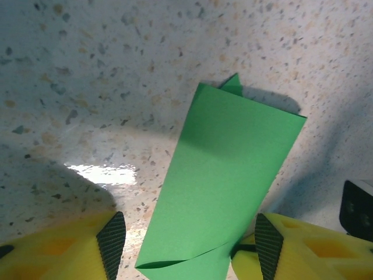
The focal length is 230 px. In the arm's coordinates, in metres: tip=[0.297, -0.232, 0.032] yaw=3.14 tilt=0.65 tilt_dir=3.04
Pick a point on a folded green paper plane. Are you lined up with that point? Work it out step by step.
Folded green paper plane: pixel (224, 186)
Spot straight below the gripper: (162, 193)
Gap right in the image ≈ 0.039 m
Gap up in the image ≈ -0.016 m (measured parallel to the ground, though from here the point appears above the landing spot)
Image right, in the arm's axes = (cos(yaw), sin(yaw)) = (cos(3.14), sin(3.14)) = (-1.000, 0.002)
Image up, in the arm's axes = (-sin(yaw), cos(yaw)) = (-0.002, -1.000)
Move = gap right × image right + gap up × image up = 0.039 × (-1.000, 0.002) + (-0.016) × (-0.002, -1.000) = (-0.039, 0.016) m
Goal = tip + move = (0.297, -0.232) + (-0.039, 0.016) = (0.258, -0.216) m
Distance to move = √((-0.039)² + 0.016²) = 0.042 m
Lined up (within 0.02 m)? 0.042 ≥ 0.02, so no
